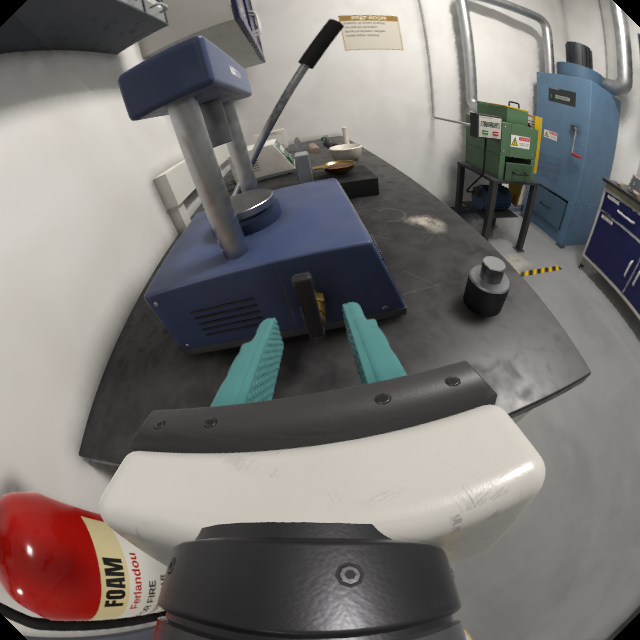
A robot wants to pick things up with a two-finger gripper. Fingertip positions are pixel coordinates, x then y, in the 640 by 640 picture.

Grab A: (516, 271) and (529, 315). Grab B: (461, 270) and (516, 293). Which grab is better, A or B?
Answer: B

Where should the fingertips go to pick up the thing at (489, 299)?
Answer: [[461, 273], [515, 294]]

